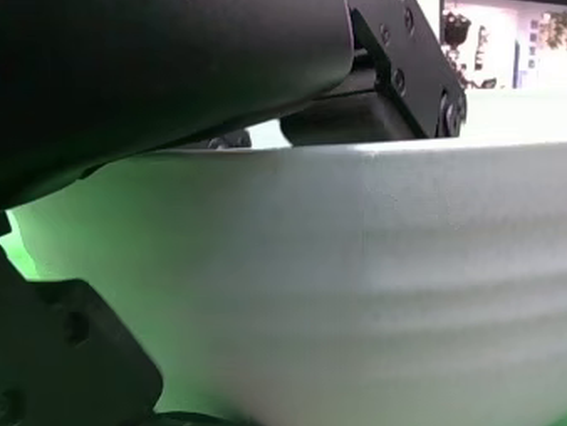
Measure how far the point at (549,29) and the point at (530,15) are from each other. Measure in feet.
About 0.6 ft
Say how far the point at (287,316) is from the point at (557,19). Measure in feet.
About 18.2 ft
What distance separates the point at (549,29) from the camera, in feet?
About 16.5 ft
